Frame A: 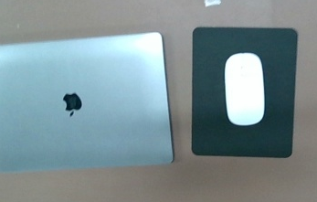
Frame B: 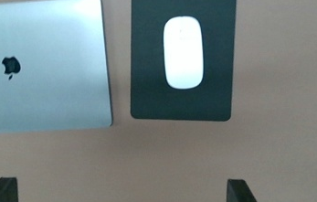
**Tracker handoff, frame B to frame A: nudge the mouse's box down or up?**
down

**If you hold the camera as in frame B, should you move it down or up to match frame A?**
up

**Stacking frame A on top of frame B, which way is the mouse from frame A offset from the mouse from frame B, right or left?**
right

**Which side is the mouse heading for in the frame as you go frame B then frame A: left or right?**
right

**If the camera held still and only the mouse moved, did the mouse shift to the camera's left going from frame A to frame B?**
yes

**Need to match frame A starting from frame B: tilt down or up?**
up

